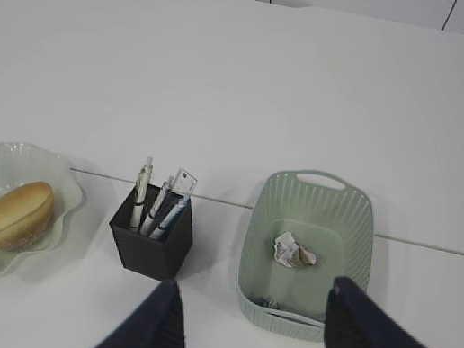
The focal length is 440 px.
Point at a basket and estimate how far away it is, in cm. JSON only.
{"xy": [264, 271], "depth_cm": 60.8}
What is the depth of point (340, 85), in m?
0.863
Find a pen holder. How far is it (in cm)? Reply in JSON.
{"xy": [152, 236], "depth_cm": 54.8}
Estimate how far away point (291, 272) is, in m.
0.609
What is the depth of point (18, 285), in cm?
57.6
